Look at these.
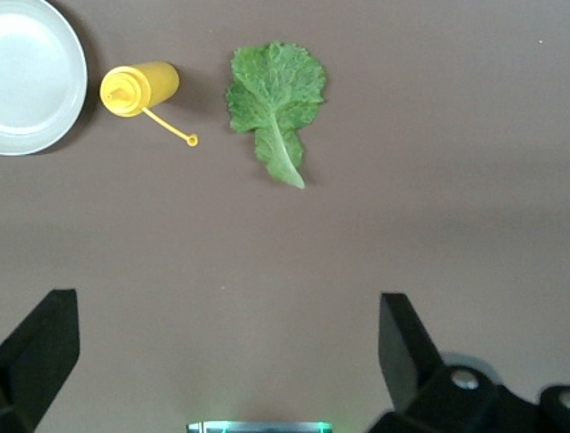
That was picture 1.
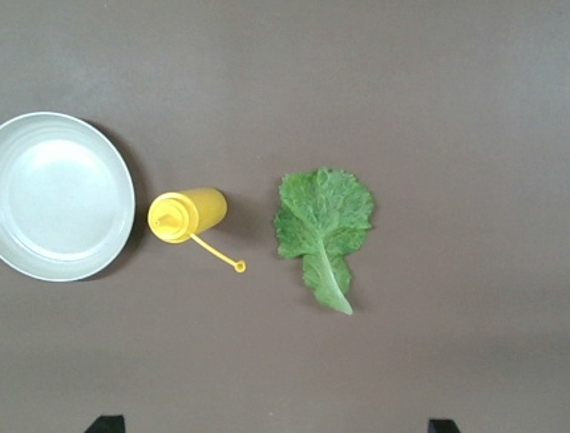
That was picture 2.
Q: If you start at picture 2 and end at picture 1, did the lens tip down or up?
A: down
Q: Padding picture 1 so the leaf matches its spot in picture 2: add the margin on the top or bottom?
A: top
